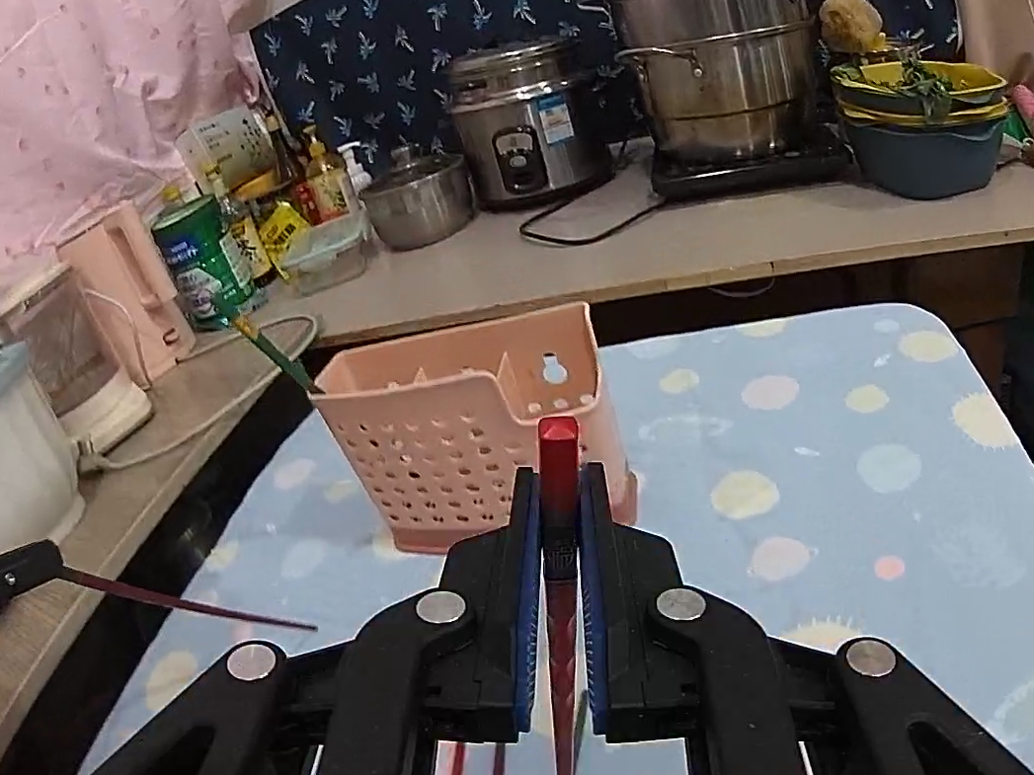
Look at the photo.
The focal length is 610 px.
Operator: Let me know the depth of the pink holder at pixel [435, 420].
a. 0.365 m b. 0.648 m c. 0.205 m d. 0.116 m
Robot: a. 0.365 m
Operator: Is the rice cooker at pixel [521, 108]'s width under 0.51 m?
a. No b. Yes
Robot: b. Yes
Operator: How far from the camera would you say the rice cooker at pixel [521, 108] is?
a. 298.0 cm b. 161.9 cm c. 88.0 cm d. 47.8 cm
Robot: c. 88.0 cm
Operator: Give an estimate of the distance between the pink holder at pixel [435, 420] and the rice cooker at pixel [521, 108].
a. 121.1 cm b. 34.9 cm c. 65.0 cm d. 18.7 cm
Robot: c. 65.0 cm
